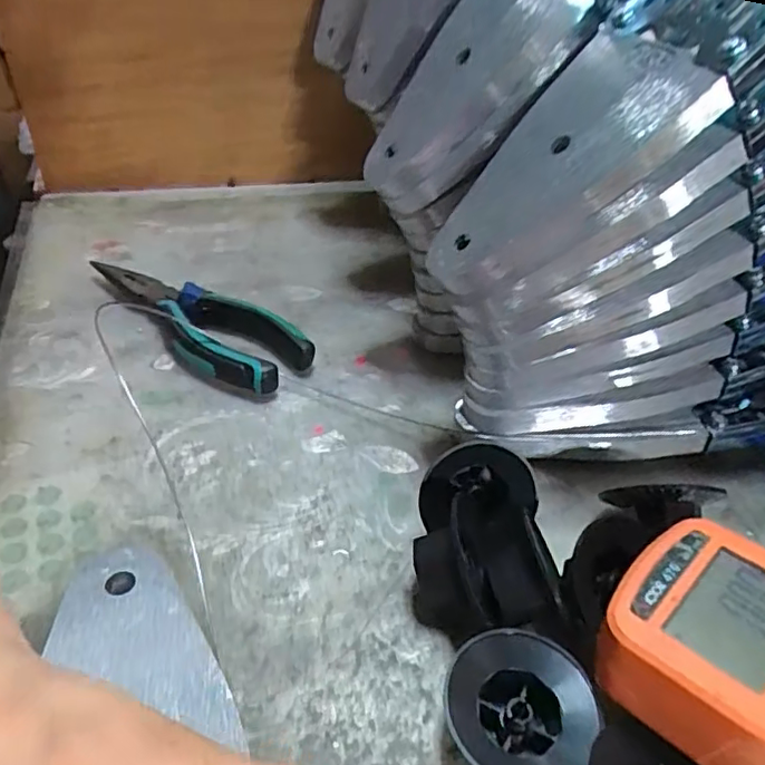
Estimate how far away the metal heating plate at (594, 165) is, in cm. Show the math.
Edges: (680, 50), (464, 295)
Actual size: about 13.0 cm
Apparent size = sqrt((680 - 464)^2 + (295 - 50)^2) = 327 px
Focal length: about 640 px
Distance from the camera = focal length * actual size / apparent size = 640 * 13.0 / 327 = 25.4 cm
